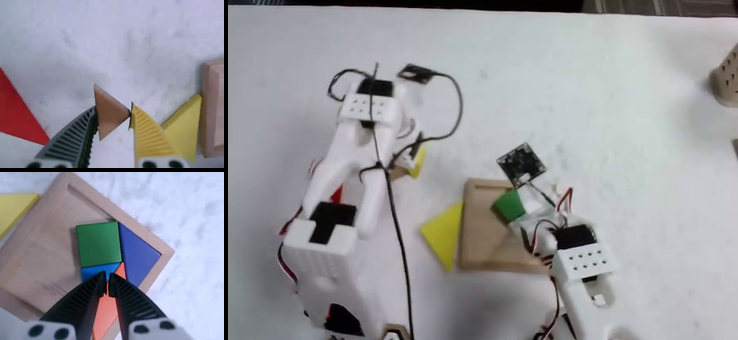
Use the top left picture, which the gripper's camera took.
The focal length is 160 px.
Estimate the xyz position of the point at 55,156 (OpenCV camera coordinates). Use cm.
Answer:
(-2.8, 3.6, 7.9)

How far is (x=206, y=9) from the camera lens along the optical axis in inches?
4.62

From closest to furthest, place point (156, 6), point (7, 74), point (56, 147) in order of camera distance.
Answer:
point (56, 147), point (156, 6), point (7, 74)

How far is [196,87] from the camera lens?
149mm

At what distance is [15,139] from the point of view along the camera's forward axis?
18.0cm

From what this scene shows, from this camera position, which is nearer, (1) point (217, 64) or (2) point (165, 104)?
(1) point (217, 64)

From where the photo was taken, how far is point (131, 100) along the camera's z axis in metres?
0.155

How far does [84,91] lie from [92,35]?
0.053 m

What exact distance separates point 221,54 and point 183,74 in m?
0.034

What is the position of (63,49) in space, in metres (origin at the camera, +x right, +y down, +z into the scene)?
(-0.040, -0.029, 0.131)

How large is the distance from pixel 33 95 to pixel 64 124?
0.143ft

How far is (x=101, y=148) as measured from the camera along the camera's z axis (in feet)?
0.612

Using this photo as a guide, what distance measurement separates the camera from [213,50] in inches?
5.20

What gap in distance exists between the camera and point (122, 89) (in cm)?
15.0

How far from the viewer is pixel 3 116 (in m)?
0.154

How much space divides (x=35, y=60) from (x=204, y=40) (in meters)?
0.141

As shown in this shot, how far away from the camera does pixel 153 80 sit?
0.145 meters

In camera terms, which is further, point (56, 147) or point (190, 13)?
point (190, 13)

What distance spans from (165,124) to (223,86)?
0.064 metres

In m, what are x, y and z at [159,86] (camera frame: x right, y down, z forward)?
(0.044, 0.002, 0.148)

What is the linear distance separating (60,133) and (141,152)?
48mm

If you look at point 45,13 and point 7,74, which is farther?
point 7,74

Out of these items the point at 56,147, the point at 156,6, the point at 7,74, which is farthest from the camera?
the point at 7,74
